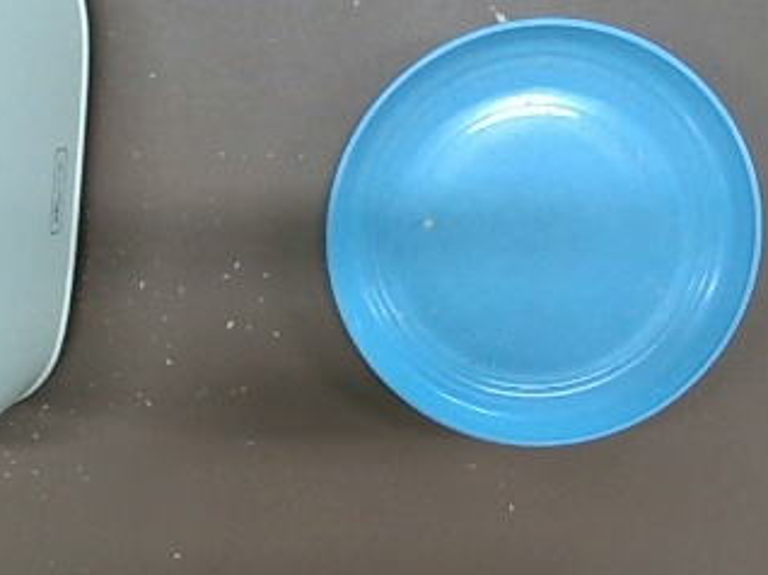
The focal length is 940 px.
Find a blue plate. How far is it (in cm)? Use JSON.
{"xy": [542, 221], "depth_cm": 44.4}
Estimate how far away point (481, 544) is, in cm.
48.5
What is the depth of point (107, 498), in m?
0.478
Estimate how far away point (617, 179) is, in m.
0.439
